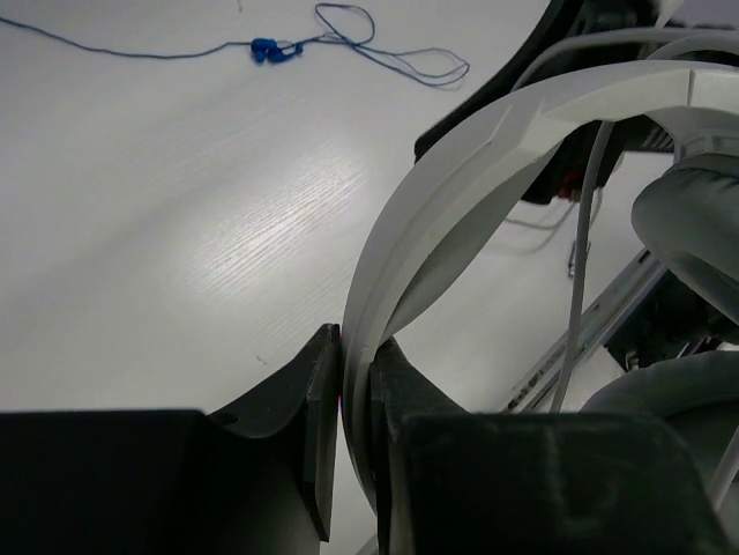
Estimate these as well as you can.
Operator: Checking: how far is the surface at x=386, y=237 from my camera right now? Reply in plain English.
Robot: Measured from the camera, the surface at x=386, y=237 is 10.9 cm away.
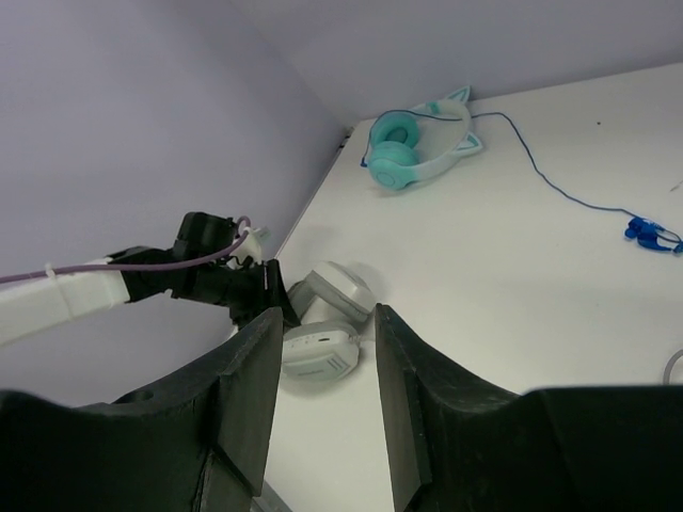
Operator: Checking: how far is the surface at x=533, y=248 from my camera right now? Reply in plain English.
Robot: Measured from the camera, the surface at x=533, y=248 is 50.2 cm away.
